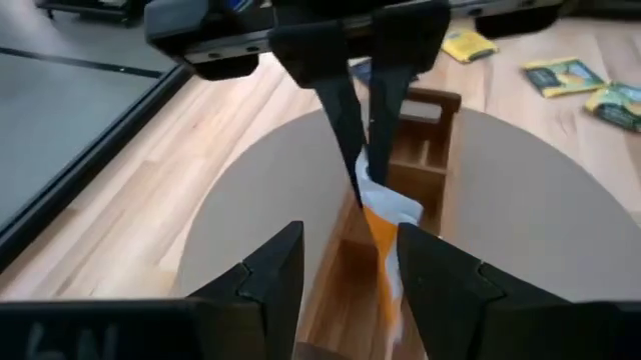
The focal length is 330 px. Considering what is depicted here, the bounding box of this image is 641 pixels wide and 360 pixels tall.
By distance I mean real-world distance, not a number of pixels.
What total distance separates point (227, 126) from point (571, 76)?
1.380 ft

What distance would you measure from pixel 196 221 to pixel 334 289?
153mm

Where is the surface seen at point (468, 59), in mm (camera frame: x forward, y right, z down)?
(433, 195, -166)

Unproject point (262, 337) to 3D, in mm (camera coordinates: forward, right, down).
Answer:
(60, -11, 29)

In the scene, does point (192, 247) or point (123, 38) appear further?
point (123, 38)

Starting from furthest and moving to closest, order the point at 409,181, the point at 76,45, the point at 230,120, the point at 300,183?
the point at 76,45 > the point at 230,120 > the point at 300,183 > the point at 409,181

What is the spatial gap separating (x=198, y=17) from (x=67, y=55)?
294.2 cm

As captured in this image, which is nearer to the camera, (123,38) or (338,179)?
(338,179)

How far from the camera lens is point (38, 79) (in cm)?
213.5

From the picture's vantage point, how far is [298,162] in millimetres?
338

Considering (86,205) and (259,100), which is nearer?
(86,205)

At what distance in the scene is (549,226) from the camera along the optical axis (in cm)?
27.2

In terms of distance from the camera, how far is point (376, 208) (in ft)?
0.419

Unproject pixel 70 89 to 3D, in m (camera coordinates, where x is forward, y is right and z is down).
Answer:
(2.035, -1.602, -0.594)

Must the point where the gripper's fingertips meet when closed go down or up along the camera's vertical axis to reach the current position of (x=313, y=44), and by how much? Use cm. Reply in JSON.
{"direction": "up", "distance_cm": 7.4}

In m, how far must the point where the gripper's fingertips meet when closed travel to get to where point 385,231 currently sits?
0.022

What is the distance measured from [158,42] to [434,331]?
0.489 ft

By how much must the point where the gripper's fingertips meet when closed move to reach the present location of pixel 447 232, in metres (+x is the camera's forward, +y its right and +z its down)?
(0.109, 0.074, 0.014)

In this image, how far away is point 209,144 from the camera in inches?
14.50

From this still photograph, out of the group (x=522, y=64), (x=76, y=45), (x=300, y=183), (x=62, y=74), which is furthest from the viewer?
(x=76, y=45)

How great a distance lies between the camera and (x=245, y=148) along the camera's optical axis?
359 millimetres

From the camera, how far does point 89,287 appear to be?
268 millimetres

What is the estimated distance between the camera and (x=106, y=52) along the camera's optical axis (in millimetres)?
2299

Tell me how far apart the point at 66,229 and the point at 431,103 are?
365mm

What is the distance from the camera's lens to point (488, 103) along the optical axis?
37.7 centimetres

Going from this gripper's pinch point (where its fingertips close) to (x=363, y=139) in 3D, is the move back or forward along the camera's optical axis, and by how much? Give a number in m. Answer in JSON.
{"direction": "forward", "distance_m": 0.027}

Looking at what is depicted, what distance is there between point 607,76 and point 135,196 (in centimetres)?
55.9
